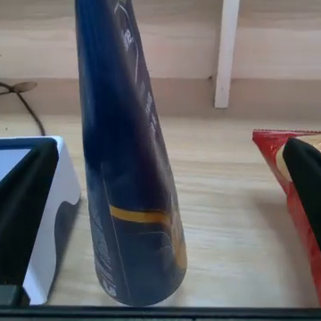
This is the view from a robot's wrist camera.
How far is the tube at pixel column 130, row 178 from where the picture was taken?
Roughly 10.3 cm
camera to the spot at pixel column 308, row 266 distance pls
Roughly 21.6 cm
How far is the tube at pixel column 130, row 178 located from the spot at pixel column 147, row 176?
Roughly 0.6 cm
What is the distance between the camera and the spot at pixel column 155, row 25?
Roughly 45.5 cm
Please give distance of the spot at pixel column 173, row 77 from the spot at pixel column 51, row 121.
Roughly 21.6 cm
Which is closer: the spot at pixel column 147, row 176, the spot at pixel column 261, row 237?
The spot at pixel column 147, row 176
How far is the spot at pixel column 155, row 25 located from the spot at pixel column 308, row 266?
Roughly 39.1 cm
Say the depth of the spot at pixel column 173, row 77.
Roughly 50.0 cm
